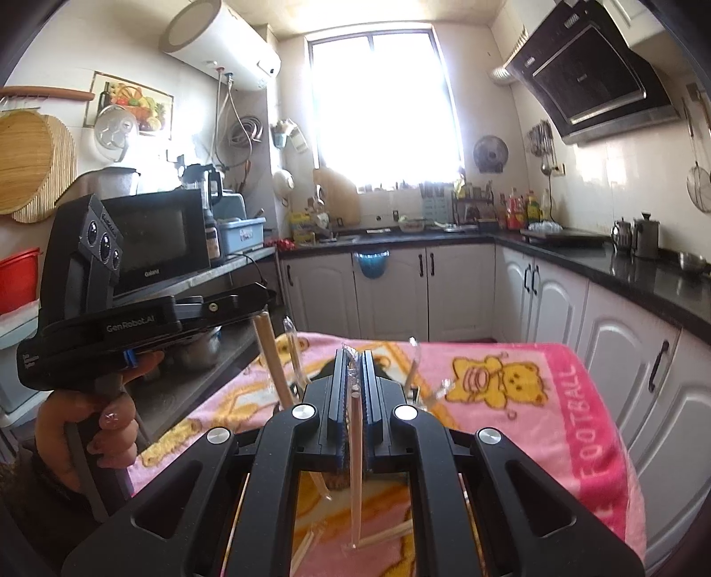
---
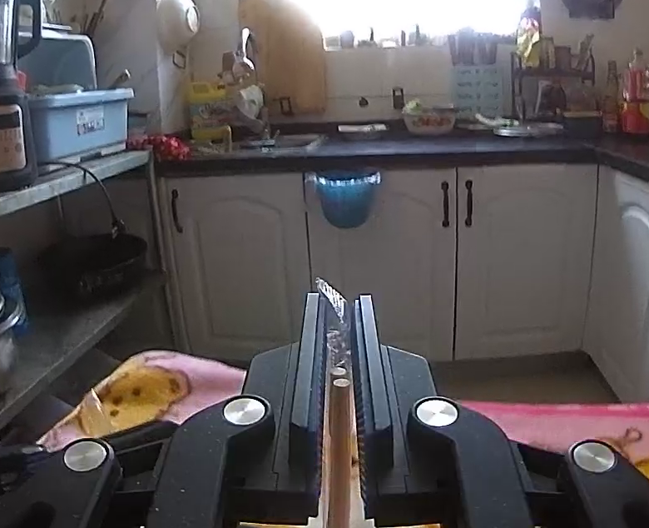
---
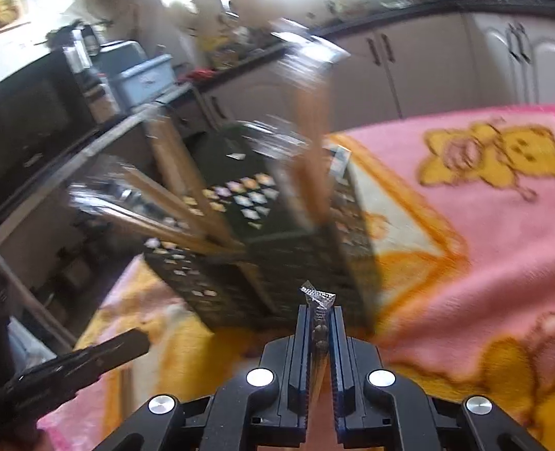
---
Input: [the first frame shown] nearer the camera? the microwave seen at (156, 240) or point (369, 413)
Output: point (369, 413)
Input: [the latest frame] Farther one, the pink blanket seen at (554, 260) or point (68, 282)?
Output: point (68, 282)
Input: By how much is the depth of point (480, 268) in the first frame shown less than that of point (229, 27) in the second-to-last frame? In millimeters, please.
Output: 326
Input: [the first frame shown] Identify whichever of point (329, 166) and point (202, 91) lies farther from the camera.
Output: point (329, 166)
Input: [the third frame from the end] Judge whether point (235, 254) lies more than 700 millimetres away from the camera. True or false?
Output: True
